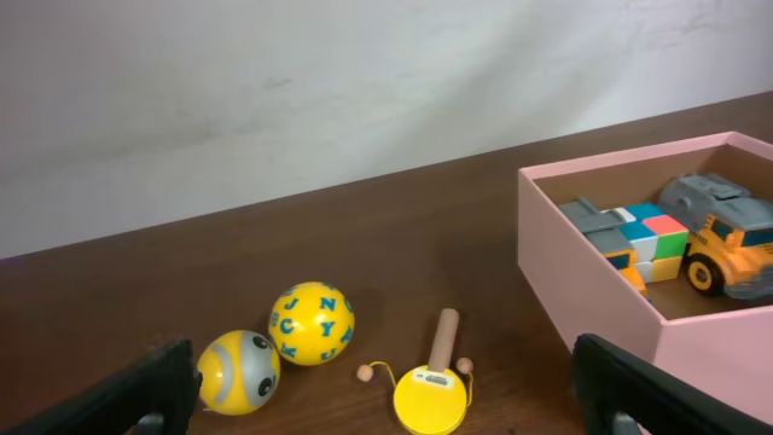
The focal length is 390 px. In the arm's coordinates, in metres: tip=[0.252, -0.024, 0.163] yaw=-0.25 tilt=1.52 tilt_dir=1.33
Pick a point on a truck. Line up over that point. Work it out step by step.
Truck: at (726, 218)
Spot straight below the gripper: below the image
Offset right in the image ≈ 0.241 m
Offset up in the image ≈ 0.188 m
Image right, in the arm's axes = (cos(yaw), sin(yaw)) = (cos(-0.25), sin(-0.25)) = (0.969, -0.247)
Image up, in the arm's axes = (-sin(yaw), cos(yaw)) = (0.247, 0.969)
Move = offset right × image right + offset up × image up = 0.241 × (0.969, -0.247) + 0.188 × (0.247, 0.969) = (0.280, 0.123) m
Goal = tip + move = (0.252, -0.024) + (0.280, 0.123) = (0.532, 0.099) m
Length of the move = √(0.280² + 0.123²) = 0.306 m
Lined up before moving (within 0.02 m)? 0.306 ≥ 0.02, so no
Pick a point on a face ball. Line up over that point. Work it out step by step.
Face ball: at (237, 366)
Spot straight below the gripper: below the image
Offset right in the image ≈ -0.120 m
Offset up in the image ≈ 0.113 m
Image right, in the arm's axes = (cos(yaw), sin(yaw)) = (cos(-0.25), sin(-0.25)) = (0.969, -0.247)
Image up, in the arm's axes = (-sin(yaw), cos(yaw)) = (0.247, 0.969)
Move = offset right × image right + offset up × image up = -0.120 × (0.969, -0.247) + 0.113 × (0.247, 0.969) = (-0.088, 0.139) m
Goal = tip + move = (0.252, -0.024) + (-0.088, 0.139) = (0.164, 0.115) m
Length of the move = √((-0.088)² + 0.139²) = 0.165 m
Lined up before moving (within 0.02 m)? 0.165 ≥ 0.02, so no
